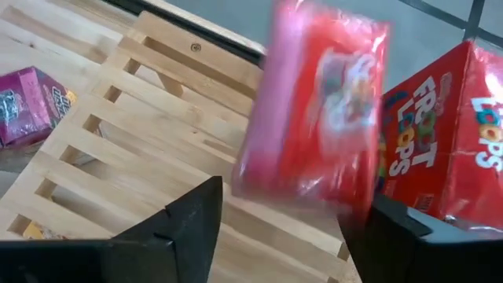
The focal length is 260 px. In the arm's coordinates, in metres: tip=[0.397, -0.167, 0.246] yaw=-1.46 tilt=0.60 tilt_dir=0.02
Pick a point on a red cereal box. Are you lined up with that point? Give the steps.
Red cereal box: at (314, 118)
Spot straight below the gripper: (280, 184)
Offset right in the picture ≈ 0.006 m
Offset up in the picture ≈ 0.017 m
Picture right, in the arm's axes = (cos(yaw), sin(yaw)) = (cos(-1.46), sin(-1.46)) = (0.111, -0.994)
Picture up, in the arm's axes = (-sin(yaw), cos(yaw)) = (0.994, 0.111)
Move = offset right * picture right + offset up * picture up = 0.006 * (0.111, -0.994) + 0.017 * (0.994, 0.111) = (0.018, -0.004) m
Target = tip + move = (0.397, -0.167) + (0.018, -0.004) = (0.415, -0.171) m
Length of the move = sqrt(0.018^2 + (-0.004)^2) = 0.018 m
Lined up (within 0.02 m)? 0.018 < 0.02, so yes
